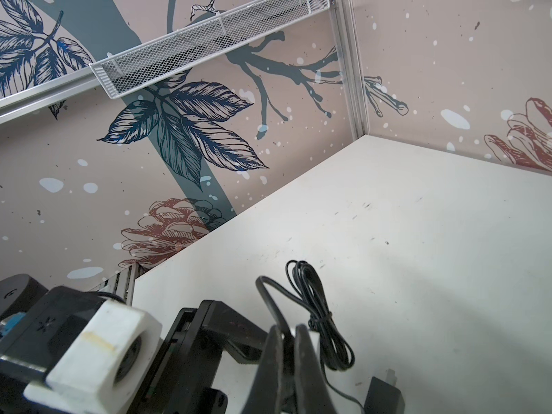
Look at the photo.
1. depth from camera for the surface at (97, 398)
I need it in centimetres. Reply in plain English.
In camera coordinates, the surface at (97, 398) has a depth of 8.9 centimetres.
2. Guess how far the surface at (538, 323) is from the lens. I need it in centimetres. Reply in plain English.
From the viewpoint of this photo, the surface at (538, 323) is 22.2 centimetres away.
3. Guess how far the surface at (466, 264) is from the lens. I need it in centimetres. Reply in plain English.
The camera sees the surface at (466, 264) at a depth of 29.2 centimetres.
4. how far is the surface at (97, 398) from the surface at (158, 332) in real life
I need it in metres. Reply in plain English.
Between the surface at (158, 332) and the surface at (97, 398), the distance is 0.034 metres.
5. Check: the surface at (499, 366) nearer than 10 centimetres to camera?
no
